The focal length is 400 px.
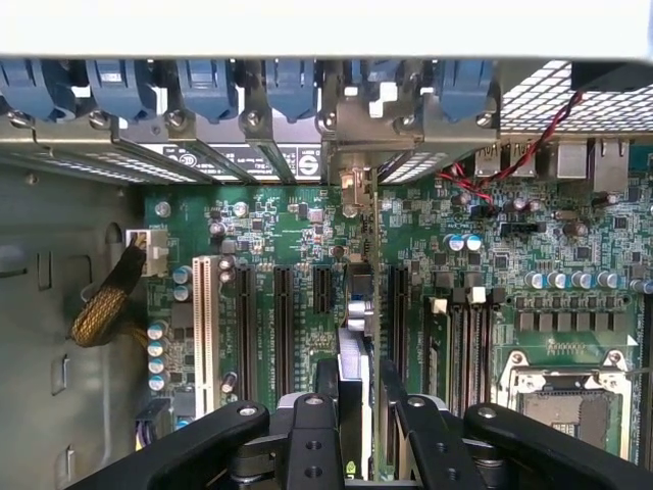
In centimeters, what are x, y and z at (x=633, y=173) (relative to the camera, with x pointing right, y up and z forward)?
(16.9, 4.2, 21.8)

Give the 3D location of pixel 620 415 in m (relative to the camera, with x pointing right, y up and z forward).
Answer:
(0.166, -0.094, 0.224)

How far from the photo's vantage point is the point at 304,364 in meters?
0.22

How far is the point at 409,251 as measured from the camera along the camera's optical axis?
218mm

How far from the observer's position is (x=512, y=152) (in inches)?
7.89

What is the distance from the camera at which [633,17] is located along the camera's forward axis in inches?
2.55

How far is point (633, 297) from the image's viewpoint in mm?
221

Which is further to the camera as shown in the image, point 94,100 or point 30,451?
point 30,451

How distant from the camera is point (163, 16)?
0.06 m

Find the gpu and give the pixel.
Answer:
[356, 336]

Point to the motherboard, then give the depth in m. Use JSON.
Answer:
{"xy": [490, 256], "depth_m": 0.219}

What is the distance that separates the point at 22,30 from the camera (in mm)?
62

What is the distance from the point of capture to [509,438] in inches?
3.57

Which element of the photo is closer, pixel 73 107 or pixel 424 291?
pixel 73 107

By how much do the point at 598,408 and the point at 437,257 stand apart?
12.5 centimetres

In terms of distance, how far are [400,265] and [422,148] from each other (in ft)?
0.35

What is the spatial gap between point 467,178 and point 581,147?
0.05 m

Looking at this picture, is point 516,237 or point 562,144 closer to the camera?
point 562,144
